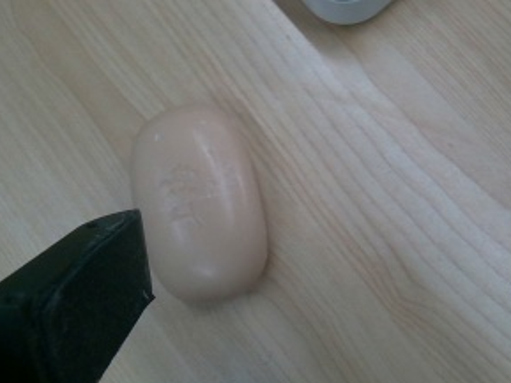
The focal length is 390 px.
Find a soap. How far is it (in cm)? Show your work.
Pixel: (197, 196)
Edge pixels: (175, 110), (222, 298)
Apparent size = sqrt((222 - 175)^2 + (298 - 110)^2) = 194 px
Actual size ≈ 8.8 cm
Depth = focal length * actual size / apparent size = 390 * 8.8 / 194 = 17.7 cm
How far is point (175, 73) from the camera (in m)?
0.198
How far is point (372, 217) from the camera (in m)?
0.179
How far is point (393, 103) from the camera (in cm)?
18.2
